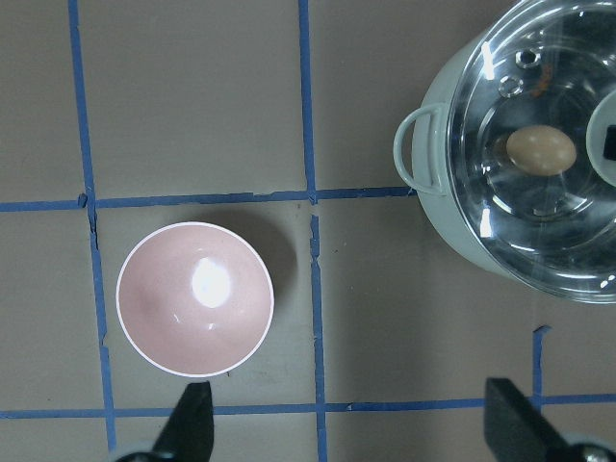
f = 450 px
Projected onto the approach axis, the distance from the fingertips to the egg seen at (540, 149) comes to 0.234 meters.
Aligning the TCP with the egg seen at (540, 149) requires a shift to the right.
Lining my fingers up with the pink bowl seen at (195, 293) takes a sideways move of 0.138 meters to the left.
Along the gripper's pointing direction, the pink bowl seen at (195, 293) lies ahead of the fingertips by 0.313 meters.
Looking through the wrist camera, the vertical separation between the gripper's forward line and the egg seen at (540, 149) is 0.103 meters up.
